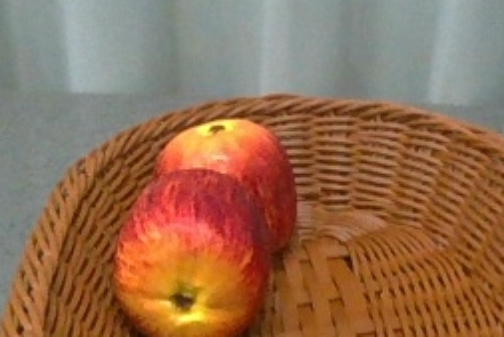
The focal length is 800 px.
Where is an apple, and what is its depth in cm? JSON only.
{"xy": [194, 242], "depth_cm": 31.0}
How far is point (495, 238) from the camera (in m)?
0.389
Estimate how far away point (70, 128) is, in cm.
60.2
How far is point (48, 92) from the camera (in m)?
0.682
